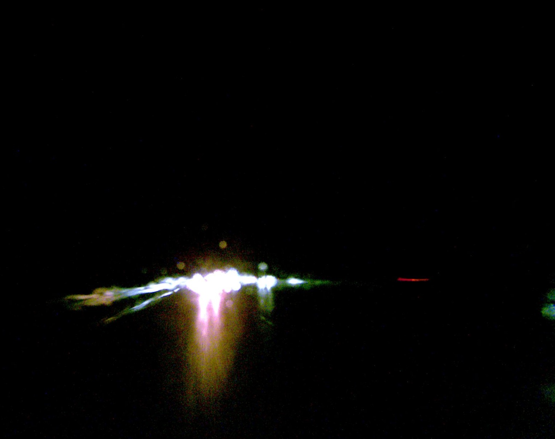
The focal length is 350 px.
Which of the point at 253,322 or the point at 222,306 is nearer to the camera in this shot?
the point at 253,322

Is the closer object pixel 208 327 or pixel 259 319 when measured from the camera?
pixel 208 327

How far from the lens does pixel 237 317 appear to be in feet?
45.6

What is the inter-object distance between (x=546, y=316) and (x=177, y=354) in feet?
28.4

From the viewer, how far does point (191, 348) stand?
25.7 ft

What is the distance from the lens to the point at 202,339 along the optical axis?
8825mm

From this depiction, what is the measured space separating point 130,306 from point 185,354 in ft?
44.4

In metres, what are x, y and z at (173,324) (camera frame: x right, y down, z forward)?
(-3.59, 3.63, 11.74)

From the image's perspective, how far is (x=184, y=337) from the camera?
9251 mm

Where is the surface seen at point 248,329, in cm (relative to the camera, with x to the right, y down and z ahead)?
(-83, 335, 1070)

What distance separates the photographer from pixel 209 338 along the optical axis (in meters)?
9.15

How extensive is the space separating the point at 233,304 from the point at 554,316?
1392cm

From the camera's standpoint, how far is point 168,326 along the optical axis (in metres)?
11.3

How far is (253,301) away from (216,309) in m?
4.65

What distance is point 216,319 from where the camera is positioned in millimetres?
13199

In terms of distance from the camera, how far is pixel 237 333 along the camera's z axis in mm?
9929

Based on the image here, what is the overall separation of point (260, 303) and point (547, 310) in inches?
500

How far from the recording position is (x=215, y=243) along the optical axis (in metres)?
3.11

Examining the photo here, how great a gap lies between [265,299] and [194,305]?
5.61 metres

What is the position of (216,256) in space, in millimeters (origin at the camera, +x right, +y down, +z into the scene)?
(-534, 320, 3116)

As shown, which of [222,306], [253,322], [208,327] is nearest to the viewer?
[208,327]

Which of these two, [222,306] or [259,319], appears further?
[222,306]

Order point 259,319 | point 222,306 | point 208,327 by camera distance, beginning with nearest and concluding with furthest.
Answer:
point 208,327 → point 259,319 → point 222,306
